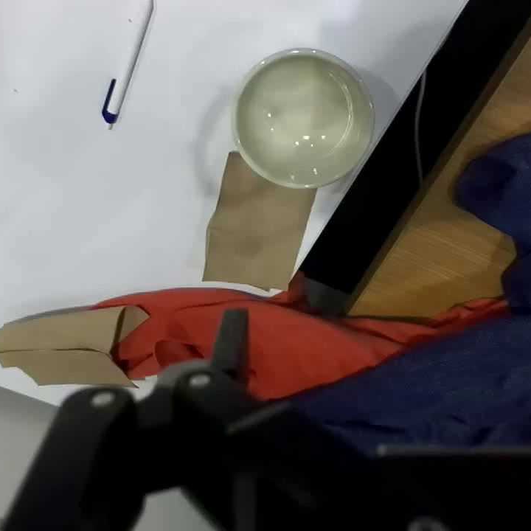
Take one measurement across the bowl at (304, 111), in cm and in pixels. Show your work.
Real size: about 13.2 cm
Edges: (232, 118), (374, 118)
Apparent size = 374 - 232 = 142 px
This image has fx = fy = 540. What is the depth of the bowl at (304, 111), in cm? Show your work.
Depth = focal length * real size / apparent size = 540 * 13.2 / 142 = 50.2 cm
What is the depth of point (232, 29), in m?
0.508
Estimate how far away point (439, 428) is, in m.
0.671
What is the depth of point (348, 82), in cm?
50.1
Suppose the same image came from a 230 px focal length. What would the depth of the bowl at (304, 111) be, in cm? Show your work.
Depth = focal length * real size / apparent size = 230 * 13.2 / 142 = 21.4 cm
